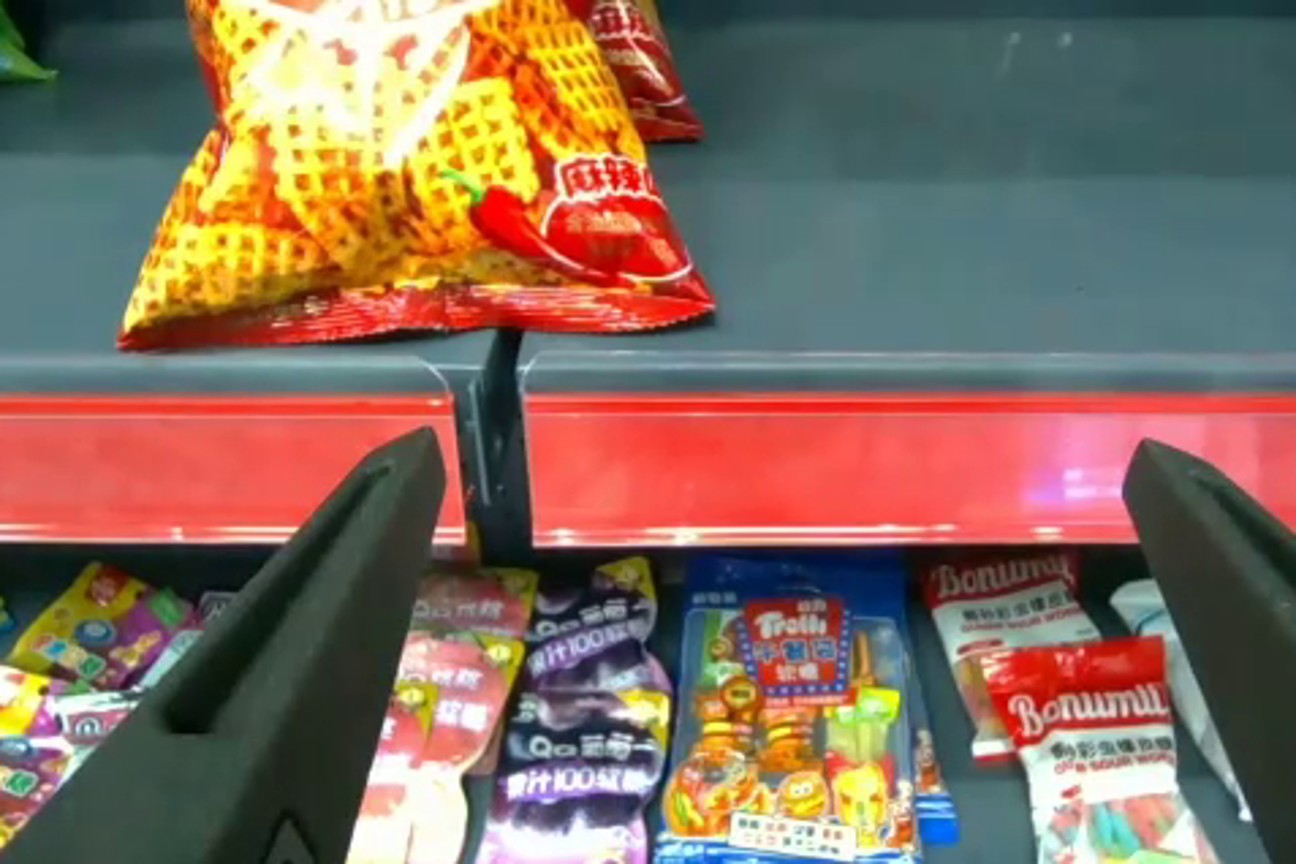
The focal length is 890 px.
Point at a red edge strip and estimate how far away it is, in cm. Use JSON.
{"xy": [686, 471], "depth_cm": 19.6}
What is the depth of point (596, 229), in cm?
19.6
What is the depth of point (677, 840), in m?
0.440
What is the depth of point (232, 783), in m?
0.069
